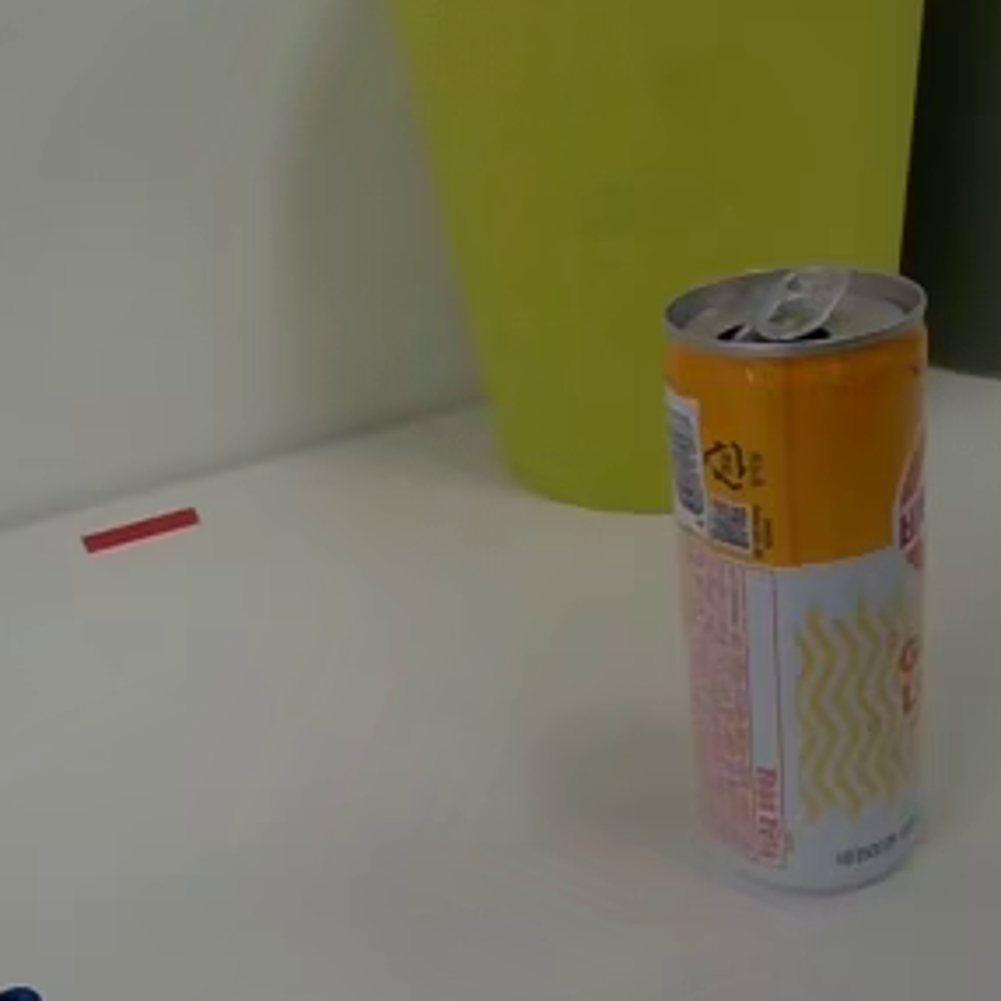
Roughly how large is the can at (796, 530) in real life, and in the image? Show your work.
True size ≈ 13.7 cm
Opposite edges: (796, 271), (796, 887)
Size in pixels = 887 - 271 = 616 px
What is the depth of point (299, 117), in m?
0.553
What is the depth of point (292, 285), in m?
0.582
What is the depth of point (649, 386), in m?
0.485
